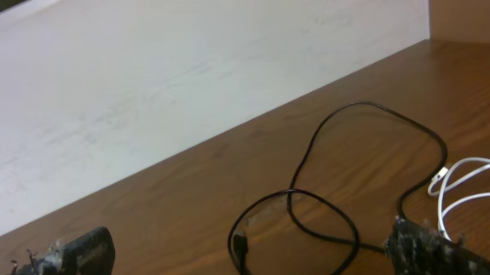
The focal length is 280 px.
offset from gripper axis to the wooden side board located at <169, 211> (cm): 12.2 to the left; 20.2 down
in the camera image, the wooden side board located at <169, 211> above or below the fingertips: above
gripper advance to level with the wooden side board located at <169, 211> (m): 0.295
